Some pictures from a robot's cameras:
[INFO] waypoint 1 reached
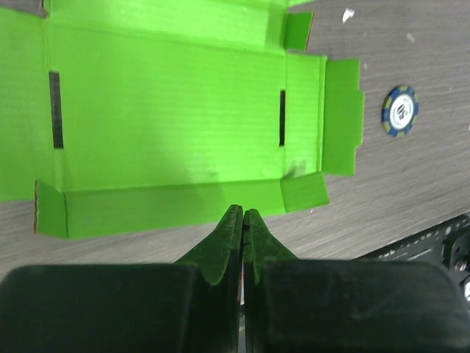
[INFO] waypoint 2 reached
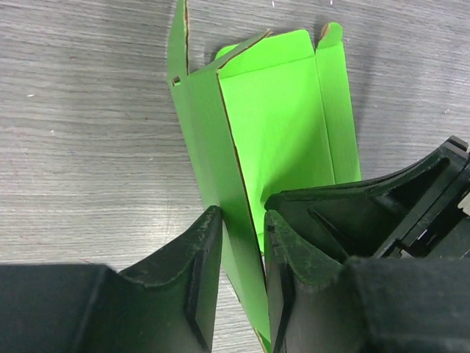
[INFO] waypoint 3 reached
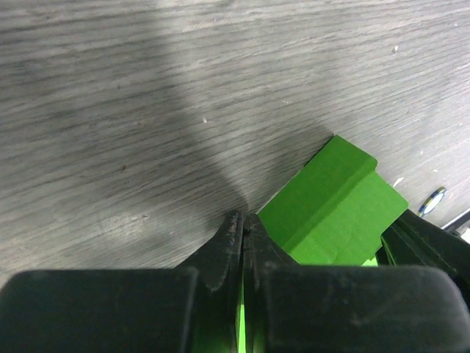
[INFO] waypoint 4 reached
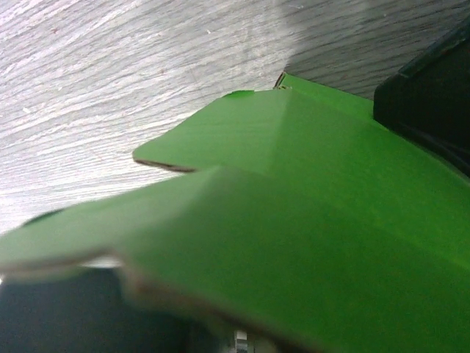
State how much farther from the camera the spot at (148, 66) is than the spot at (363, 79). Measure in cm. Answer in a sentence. The additional distance from the camera to the spot at (148, 66), beyond the spot at (363, 79), is 2.4 centimeters.
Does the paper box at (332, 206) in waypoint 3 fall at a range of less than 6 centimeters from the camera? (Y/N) N
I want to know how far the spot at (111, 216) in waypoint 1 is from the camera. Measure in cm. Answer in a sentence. Relative to the camera, the spot at (111, 216) in waypoint 1 sits at a depth of 16.5 centimeters.
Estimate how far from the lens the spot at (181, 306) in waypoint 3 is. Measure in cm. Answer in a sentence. From the lens, the spot at (181, 306) in waypoint 3 is about 3.4 centimeters away.
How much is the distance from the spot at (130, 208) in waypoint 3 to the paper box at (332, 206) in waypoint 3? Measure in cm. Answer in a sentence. The 3D distance between the spot at (130, 208) in waypoint 3 and the paper box at (332, 206) in waypoint 3 comes to 8.4 centimeters.
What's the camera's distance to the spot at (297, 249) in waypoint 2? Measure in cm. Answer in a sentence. The distance from the camera to the spot at (297, 249) in waypoint 2 is 9.3 centimeters.
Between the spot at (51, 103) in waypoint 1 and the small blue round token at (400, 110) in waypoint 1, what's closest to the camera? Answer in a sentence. When the spot at (51, 103) in waypoint 1 and the small blue round token at (400, 110) in waypoint 1 are compared by distance to the camera, the closer is the spot at (51, 103) in waypoint 1.
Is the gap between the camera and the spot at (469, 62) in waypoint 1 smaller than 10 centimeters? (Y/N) N
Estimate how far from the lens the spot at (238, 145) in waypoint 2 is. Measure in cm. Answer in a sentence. The camera is separated from the spot at (238, 145) in waypoint 2 by 21.6 centimeters.
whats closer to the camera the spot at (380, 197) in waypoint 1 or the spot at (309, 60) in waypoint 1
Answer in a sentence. Of the spot at (309, 60) in waypoint 1 and the spot at (380, 197) in waypoint 1, the one nearer the lens is the spot at (309, 60) in waypoint 1.
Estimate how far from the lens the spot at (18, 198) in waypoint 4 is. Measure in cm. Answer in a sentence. Relative to the camera, the spot at (18, 198) in waypoint 4 sits at a depth of 26.4 centimeters.
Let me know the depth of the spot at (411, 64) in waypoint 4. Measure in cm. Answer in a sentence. The camera sees the spot at (411, 64) in waypoint 4 at a depth of 8.2 centimeters.
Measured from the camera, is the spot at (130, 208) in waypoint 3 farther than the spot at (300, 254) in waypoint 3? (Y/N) N
